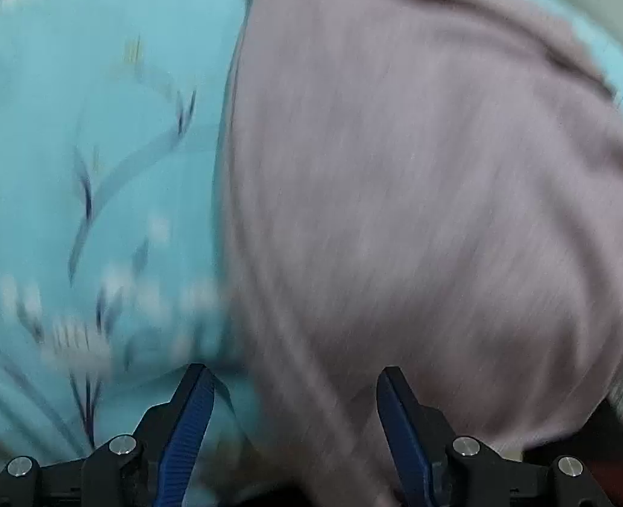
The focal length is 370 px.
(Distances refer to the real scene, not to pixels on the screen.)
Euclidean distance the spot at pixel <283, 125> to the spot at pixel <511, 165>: 111 millimetres
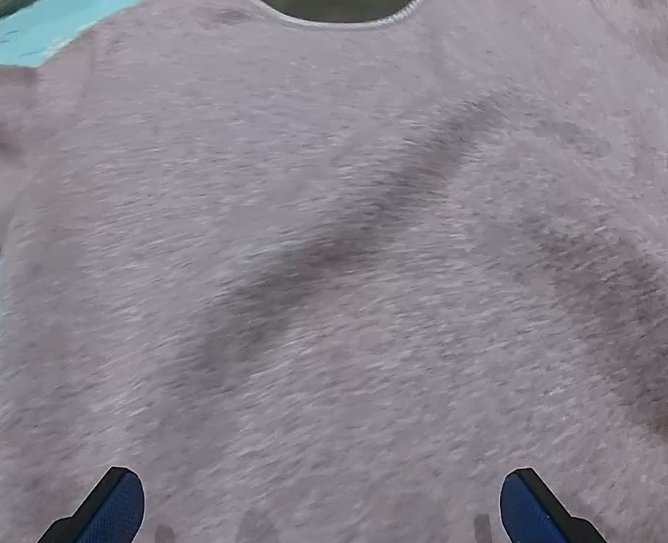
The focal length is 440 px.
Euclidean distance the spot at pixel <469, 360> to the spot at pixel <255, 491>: 85 millimetres
